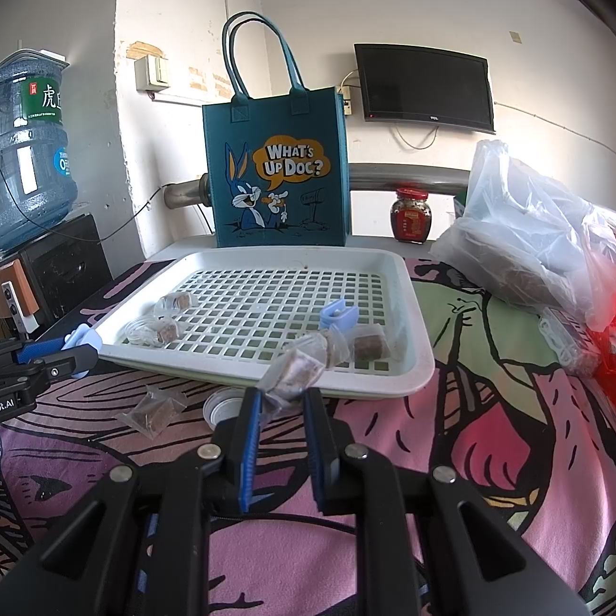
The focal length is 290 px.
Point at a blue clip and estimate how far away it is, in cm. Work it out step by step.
Pixel: (339, 315)
Endpoints: (320, 311), (358, 317)
Size in pixels = √((358 - 320)² + (317 - 311)²) = 38 px
Physical size ≈ 3.5 cm
Distance = focal length · physical size / size in pixels = 290 · 3.5 / 38 = 26.7 cm
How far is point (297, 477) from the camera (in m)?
0.16
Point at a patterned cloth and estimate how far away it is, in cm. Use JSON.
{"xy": [500, 413], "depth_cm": 16.4}
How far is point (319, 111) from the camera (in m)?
0.39
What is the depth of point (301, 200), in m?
0.49
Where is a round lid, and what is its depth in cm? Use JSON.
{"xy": [405, 193], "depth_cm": 46.6}
